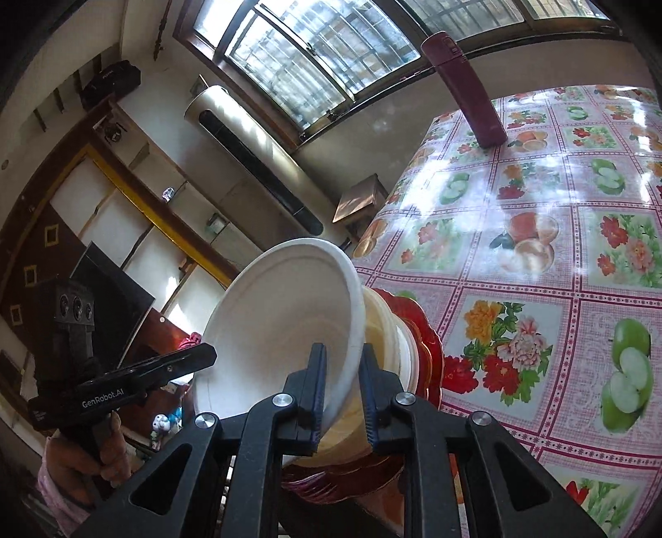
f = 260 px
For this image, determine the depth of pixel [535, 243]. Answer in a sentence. It's 20.2 centimeters away.
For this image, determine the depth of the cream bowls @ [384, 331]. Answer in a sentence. It's 14.5 centimeters away.
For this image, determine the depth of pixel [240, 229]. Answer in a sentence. It's 185.1 centimeters away.
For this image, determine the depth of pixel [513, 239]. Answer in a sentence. It's 22.6 centimeters away.
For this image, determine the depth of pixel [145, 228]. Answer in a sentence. It's 148.8 centimeters away.
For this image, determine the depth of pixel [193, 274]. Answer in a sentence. It's 174.5 centimeters away.
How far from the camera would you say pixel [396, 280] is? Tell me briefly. 31.3 centimeters from the camera.
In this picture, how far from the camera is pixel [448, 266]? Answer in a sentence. It's about 26.9 centimeters away.
